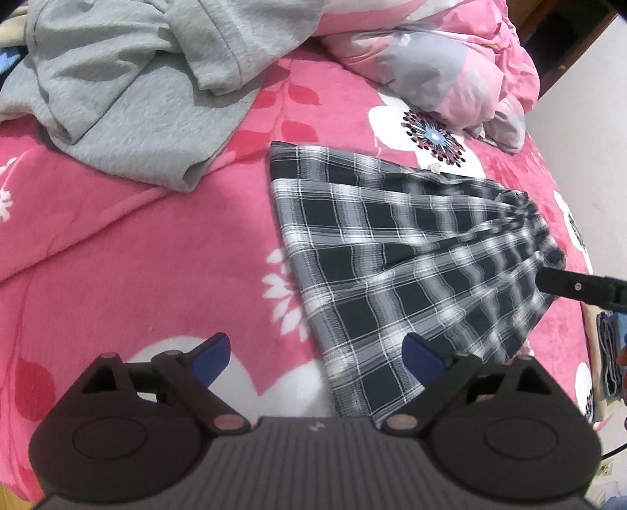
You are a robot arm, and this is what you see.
the surface at (519,134) or the surface at (434,144) nearer to camera
surface at (434,144)
Which is closest to the camera between the surface at (263,77) and the surface at (92,341)?
surface at (92,341)
Which sits closer to the camera, the surface at (133,452) or the surface at (415,186), in this frame?
surface at (133,452)
